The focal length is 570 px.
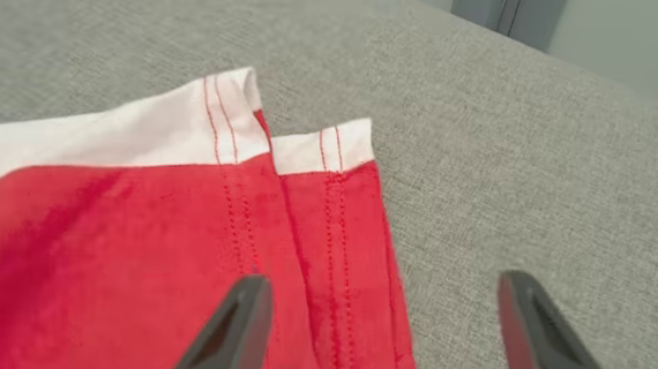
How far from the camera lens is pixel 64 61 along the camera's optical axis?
0.766 ft

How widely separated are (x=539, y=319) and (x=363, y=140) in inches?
4.66

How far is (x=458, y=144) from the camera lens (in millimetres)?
216

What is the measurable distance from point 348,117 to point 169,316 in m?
0.10

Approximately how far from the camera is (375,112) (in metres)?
0.22

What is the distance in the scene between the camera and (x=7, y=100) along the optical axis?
21.9cm

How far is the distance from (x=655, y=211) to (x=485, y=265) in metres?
0.07

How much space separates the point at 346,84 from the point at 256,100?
45 mm

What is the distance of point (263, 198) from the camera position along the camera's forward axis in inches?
6.99

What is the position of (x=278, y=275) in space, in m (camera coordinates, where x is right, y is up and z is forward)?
(-0.015, -0.027, 0.167)

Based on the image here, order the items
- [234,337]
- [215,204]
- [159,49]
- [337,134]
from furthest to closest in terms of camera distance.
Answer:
1. [159,49]
2. [337,134]
3. [215,204]
4. [234,337]

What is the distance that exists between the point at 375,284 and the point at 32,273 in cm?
9.5

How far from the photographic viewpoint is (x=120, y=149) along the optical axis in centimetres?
17.8

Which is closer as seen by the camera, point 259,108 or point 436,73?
point 259,108

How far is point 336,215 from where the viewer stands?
0.18m

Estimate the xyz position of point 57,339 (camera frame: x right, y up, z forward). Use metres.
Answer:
(-0.072, -0.041, 0.150)

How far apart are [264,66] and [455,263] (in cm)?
11.3

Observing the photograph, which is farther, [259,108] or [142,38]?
[142,38]

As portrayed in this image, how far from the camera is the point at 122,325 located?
0.15m

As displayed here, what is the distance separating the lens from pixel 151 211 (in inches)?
6.74

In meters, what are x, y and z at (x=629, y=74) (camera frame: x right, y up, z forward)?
(0.294, 0.108, 0.554)

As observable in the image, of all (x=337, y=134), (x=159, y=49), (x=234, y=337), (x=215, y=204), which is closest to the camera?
(x=234, y=337)

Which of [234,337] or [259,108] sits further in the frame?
[259,108]
